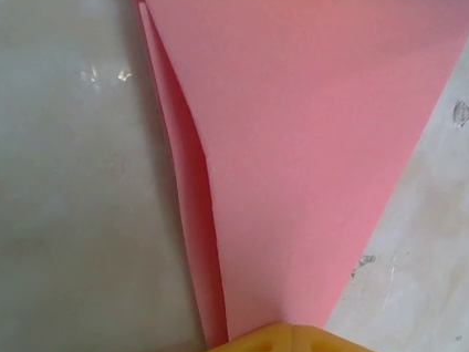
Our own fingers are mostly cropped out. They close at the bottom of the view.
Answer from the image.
What 3D move, in the hand's own frame, puts the fingertips on the paper near 308,118?
0.3 centimeters right, 4.6 centimeters up and 1.7 centimeters forward

